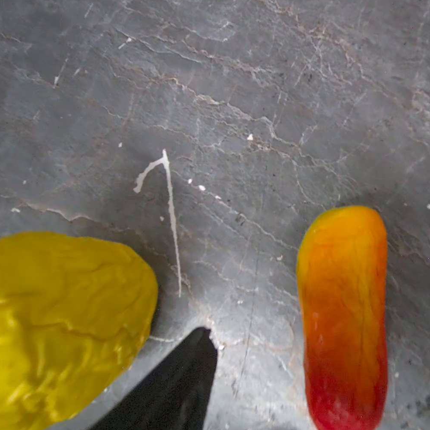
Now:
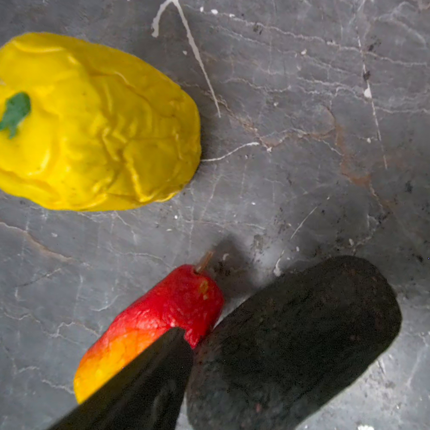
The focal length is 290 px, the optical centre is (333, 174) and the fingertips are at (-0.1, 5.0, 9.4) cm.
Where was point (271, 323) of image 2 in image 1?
out of view
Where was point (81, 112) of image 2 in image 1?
[1, 386]
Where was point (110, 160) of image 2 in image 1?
[26, 414]
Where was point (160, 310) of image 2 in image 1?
out of view
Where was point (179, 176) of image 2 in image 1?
[114, 377]
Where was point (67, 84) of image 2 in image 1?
out of view
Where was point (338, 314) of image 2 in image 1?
out of view
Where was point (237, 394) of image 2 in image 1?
out of view
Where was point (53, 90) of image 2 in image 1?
out of view
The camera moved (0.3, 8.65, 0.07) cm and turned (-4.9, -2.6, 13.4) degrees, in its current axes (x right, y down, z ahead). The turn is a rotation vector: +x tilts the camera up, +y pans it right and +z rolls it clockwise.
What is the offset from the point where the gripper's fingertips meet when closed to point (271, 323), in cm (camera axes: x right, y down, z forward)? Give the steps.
In image 1: out of view, so can't triangulate
Depth ≈ 10.7 cm
Right of the camera ≈ -2.3 cm
Down from the camera ≈ 5.1 cm
Offset = (right, down, depth) − fingertips = (-2.3, 5.1, 10.7) − (-0.1, 5.0, 9.4) = (-2.2, 0.1, 1.3) cm
Is that point where the fingertips would close? maybe
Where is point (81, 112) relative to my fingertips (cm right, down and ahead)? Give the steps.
In image 1: (1, 386)
Lens distortion: small
Corrected for the turn = (1, 386) rotated by (4.9, 2.6, -13.4) degrees = (97, 403)
Parallax in y = 403 − 112 = 291 px
Pixels from centre = 403 − 174 = 229 px
Depth = (focal length × move down − pixels from centre × move ahead) / parallax = (290 × 8.65 − 229 × 0.07) / 291 = (2508.5 − 16.03) / 291 = 2492.47 / 291 = 8.6 cm
Right of the camera = (x − centre x) × depth / focal length = (81 − 333) × 8.6 / 290 = -7.5 cm
Down from the camera = (y − centre y) × depth / focal length = (112 − 174) × 8.6 / 290 = -1.8 cm
Offset = (right, down, depth) − fingertips = (-7.5, -1.8, 8.6) − (-0.1, 5.0, 9.4) = (-7.4, -6.8, -0.8) cm
Is that point where the fingertips would close? no
